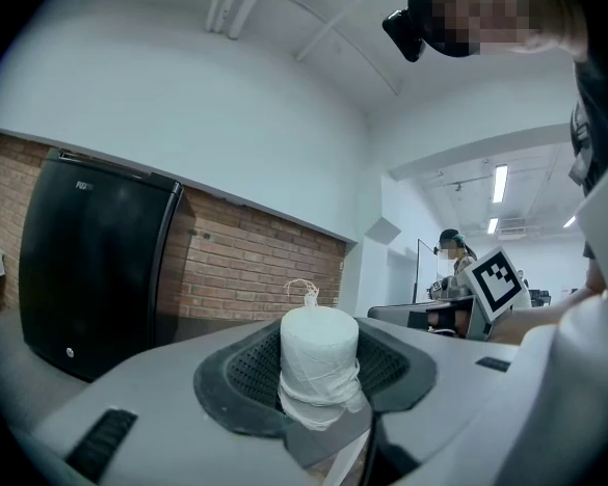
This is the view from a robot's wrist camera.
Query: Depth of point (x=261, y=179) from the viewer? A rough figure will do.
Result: 84 centimeters
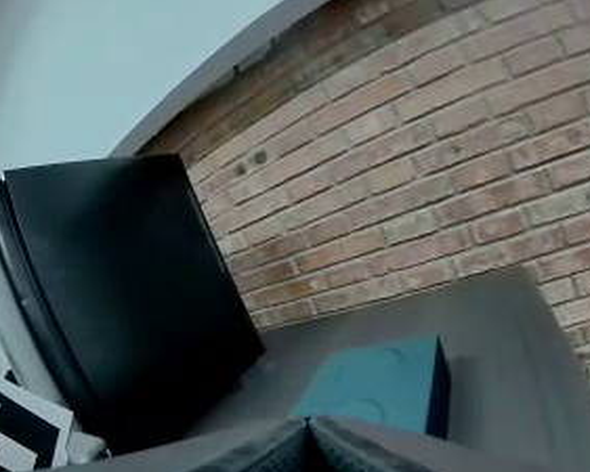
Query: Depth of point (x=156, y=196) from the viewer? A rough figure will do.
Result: 56 centimeters
